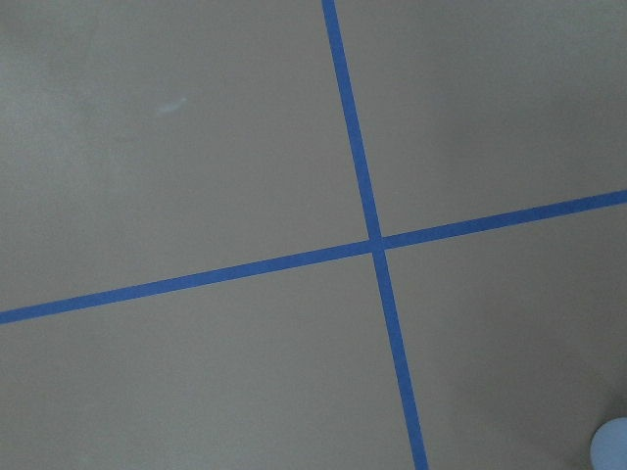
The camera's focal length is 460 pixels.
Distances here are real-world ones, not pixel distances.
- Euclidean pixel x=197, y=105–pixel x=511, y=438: 35.8 cm.
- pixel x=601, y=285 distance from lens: 34.4 cm.
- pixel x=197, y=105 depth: 37.1 cm.
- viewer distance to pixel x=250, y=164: 36.6 cm.
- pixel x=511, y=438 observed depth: 34.4 cm.
